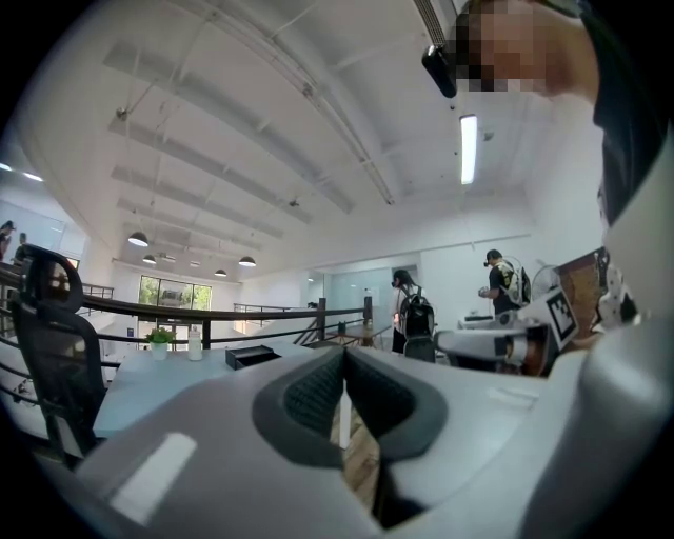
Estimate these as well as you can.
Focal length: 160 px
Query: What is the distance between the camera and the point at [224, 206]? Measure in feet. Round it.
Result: Approx. 13 ft
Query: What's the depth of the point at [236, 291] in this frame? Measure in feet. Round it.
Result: Approx. 21 ft
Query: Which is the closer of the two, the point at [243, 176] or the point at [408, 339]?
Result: The point at [408, 339]
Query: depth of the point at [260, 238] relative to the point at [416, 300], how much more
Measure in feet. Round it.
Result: Approx. 14 ft
